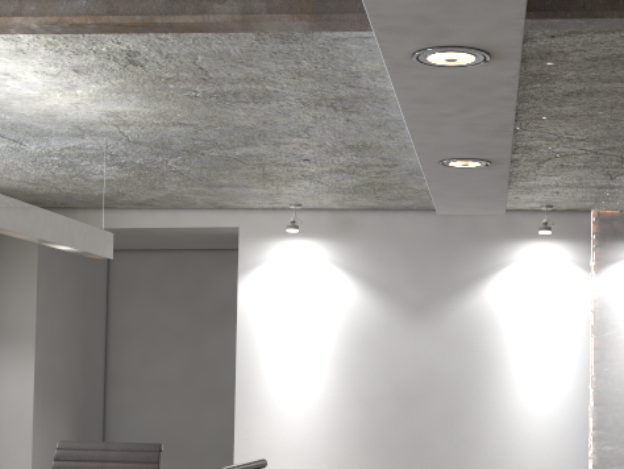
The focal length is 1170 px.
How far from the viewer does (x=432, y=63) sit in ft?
10.4

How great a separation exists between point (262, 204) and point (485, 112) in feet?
11.6

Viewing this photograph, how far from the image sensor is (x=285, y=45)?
3.56 metres

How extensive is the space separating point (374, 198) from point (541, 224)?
1098mm

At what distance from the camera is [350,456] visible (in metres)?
7.10

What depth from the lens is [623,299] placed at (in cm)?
524

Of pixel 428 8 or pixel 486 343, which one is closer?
pixel 428 8

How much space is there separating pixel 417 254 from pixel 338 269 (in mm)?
498

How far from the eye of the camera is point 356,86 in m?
4.06

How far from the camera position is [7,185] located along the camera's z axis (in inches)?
261

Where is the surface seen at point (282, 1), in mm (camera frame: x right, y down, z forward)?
(-73, -593, 3053)

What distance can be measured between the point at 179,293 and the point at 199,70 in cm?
501

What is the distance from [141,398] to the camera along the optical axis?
8.73m

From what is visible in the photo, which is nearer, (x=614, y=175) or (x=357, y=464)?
(x=614, y=175)

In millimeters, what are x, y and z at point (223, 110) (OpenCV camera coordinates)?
(-334, -469, 4502)

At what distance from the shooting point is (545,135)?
15.7 ft

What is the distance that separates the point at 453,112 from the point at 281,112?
0.94m

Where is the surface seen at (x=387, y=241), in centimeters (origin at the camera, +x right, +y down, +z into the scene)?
(47, 5, 721)

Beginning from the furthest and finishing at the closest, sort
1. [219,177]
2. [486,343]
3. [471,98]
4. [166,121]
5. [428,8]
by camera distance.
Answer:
[486,343], [219,177], [166,121], [471,98], [428,8]

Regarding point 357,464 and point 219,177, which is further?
point 357,464

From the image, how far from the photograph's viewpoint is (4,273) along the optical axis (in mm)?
7558

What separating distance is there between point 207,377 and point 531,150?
419 cm

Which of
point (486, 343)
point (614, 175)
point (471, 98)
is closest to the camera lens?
point (471, 98)
